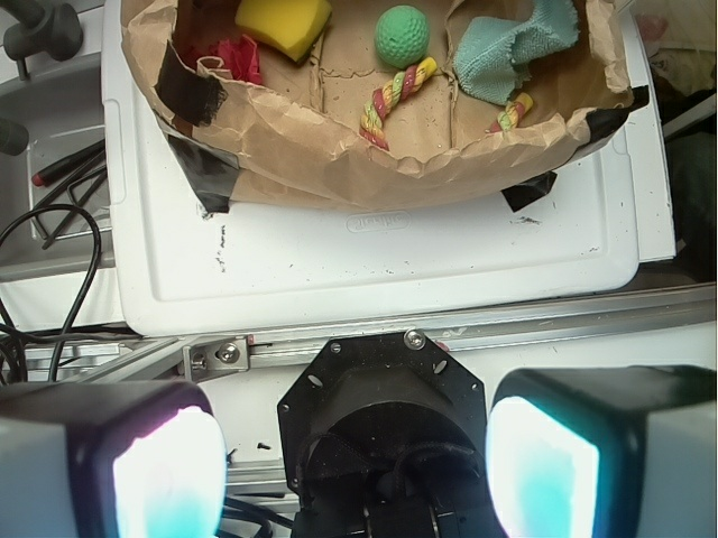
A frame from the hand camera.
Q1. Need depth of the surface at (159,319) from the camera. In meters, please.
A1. 0.31

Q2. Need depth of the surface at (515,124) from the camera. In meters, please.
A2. 0.28

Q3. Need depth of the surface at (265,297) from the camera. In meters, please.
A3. 0.31

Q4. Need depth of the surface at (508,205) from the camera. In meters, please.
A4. 0.30

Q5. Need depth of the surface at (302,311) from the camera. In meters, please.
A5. 0.31

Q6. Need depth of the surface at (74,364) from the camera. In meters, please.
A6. 0.34

